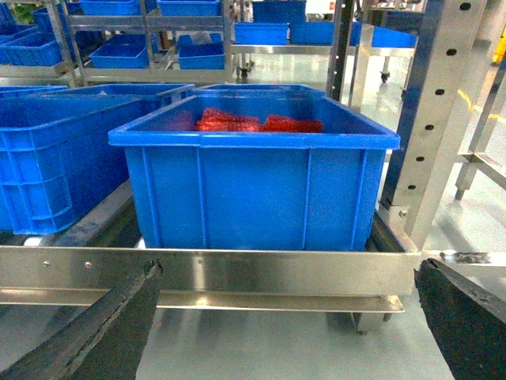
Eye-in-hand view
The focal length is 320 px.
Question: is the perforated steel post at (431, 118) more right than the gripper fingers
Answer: yes

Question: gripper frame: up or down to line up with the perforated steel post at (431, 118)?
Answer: down

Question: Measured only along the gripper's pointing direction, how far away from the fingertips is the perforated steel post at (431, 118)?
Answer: 0.370 m

